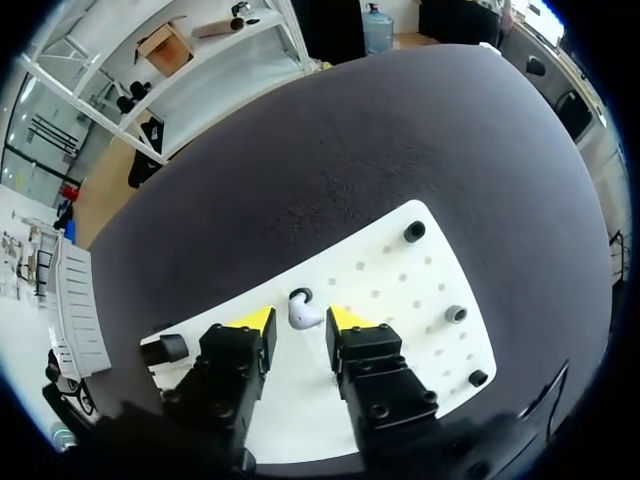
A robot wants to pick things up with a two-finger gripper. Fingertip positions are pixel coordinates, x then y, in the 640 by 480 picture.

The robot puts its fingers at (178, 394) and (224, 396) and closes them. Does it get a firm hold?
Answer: No

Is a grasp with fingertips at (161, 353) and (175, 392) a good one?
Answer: No

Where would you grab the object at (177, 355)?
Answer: [[179, 321], [190, 367]]

